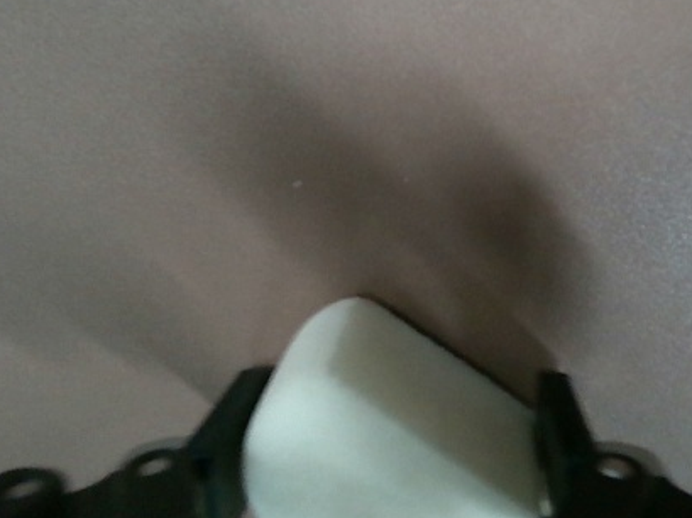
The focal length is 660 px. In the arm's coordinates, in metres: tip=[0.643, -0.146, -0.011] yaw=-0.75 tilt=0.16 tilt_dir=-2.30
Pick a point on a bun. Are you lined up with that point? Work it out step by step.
Bun: at (396, 451)
Where the gripper would land: (402, 426)
Gap right in the picture ≈ 0.003 m
Gap up in the picture ≈ 0.029 m (measured parallel to the ground, though from here the point appears below the landing spot)
Picture right, in the arm's axes = (cos(yaw), sin(yaw)) = (cos(-0.75), sin(-0.75)) = (0.732, -0.682)
Picture up, in the arm's axes = (-sin(yaw), cos(yaw)) = (0.682, 0.732)
Move = gap right × picture right + gap up × picture up = 0.003 × (0.732, -0.682) + 0.029 × (0.682, 0.732) = (0.022, 0.019) m
Target = tip + move = (0.643, -0.146) + (0.022, 0.019) = (0.665, -0.127) m
Length of the move = √(0.022² + 0.019²) = 0.029 m
Lined up (within 0.02 m)? 0.029 ≥ 0.02, so no
